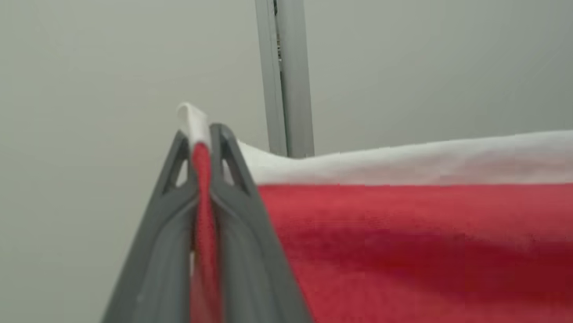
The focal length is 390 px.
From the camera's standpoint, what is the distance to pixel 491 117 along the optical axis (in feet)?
2.034

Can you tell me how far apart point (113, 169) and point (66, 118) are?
9.0 cm

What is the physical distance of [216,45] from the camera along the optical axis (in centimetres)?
50.0

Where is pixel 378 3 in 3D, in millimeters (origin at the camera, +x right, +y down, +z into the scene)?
(122, -210, 519)

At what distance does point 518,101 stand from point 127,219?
59.1 cm

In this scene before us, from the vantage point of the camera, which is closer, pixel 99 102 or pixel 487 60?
pixel 99 102

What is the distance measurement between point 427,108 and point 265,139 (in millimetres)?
234

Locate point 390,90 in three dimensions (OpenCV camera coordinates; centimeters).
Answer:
(14.1, -9.9, 55.9)

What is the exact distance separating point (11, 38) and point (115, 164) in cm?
20.2

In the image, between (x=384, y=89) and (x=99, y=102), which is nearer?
(x=99, y=102)

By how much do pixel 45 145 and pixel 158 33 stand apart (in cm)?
20.3

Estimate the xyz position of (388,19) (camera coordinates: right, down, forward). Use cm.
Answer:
(13.7, -19.0, 52.9)

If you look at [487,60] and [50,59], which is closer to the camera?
[50,59]

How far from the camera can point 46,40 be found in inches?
16.16

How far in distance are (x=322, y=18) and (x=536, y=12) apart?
32.1 centimetres

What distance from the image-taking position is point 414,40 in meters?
0.549

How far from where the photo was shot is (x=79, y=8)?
41.7 cm

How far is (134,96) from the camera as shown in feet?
1.544

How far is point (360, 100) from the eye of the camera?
21.63 inches

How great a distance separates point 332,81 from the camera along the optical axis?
0.530m

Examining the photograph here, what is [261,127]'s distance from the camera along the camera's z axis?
1.762ft
